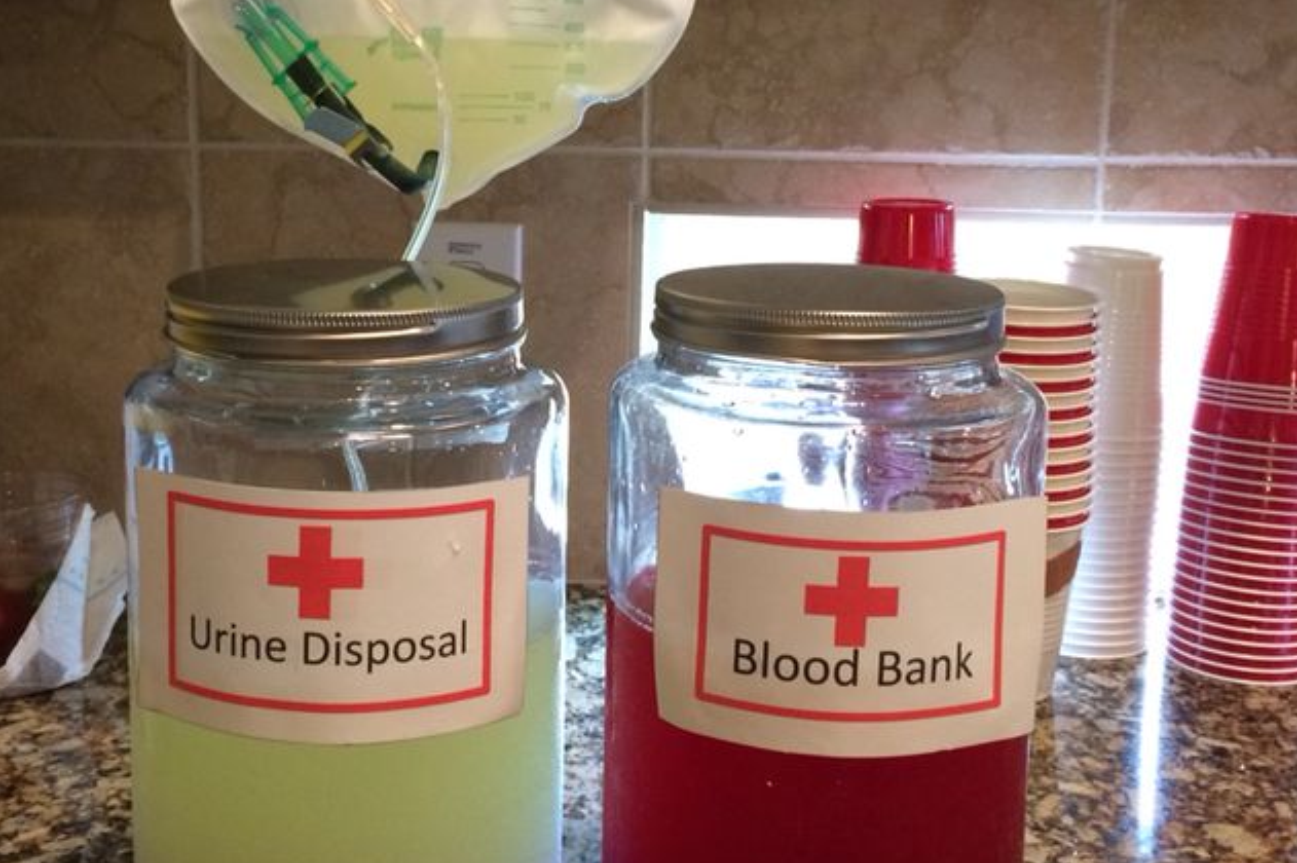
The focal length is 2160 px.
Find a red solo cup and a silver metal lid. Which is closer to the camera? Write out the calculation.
Red solo cup: at (1244, 677), depth: about 124.7 cm
Silver metal lid: at (342, 309), depth: about 79.6 cm
Depths: 79.6 < 124.7
Closer to the camera: silver metal lid
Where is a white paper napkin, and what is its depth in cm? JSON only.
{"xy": [52, 623], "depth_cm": 120.8}
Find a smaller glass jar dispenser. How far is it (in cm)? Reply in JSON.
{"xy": [348, 674], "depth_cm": 79.5}
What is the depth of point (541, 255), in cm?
135.3
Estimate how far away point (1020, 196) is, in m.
1.331
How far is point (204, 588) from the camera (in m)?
0.804
